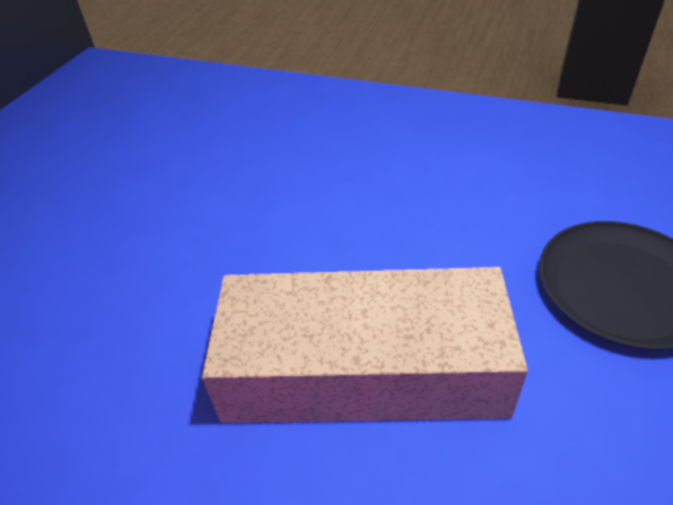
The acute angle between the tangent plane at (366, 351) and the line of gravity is 90 degrees.
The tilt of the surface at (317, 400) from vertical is 0 degrees.
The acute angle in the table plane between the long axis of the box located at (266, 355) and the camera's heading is 86 degrees.
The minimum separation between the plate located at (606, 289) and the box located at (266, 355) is 52 millimetres.
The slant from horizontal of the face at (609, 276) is 0 degrees.
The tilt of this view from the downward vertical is 45 degrees.
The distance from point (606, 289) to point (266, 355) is 316 millimetres.
